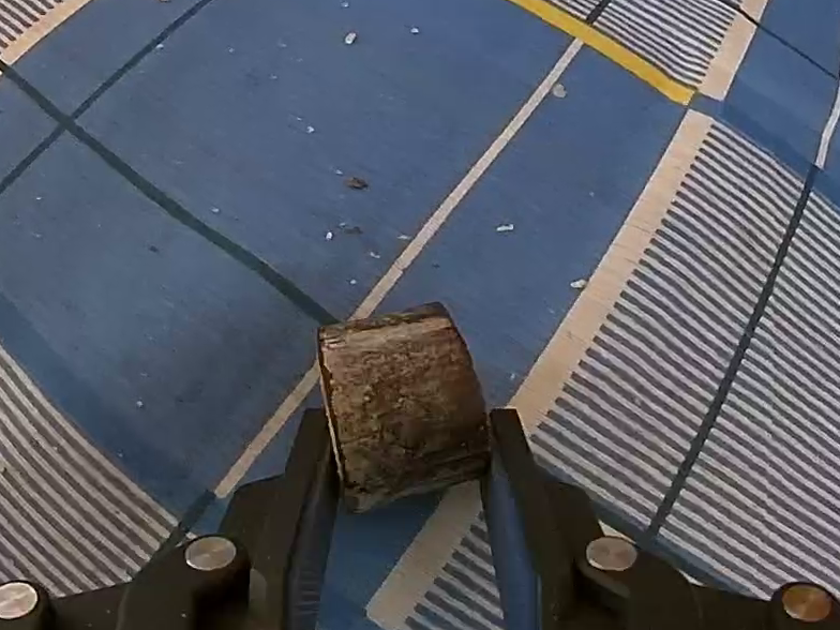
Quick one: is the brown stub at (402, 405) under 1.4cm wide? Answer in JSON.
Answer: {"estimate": false}
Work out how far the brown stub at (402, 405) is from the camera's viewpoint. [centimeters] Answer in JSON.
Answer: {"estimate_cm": 10.6}
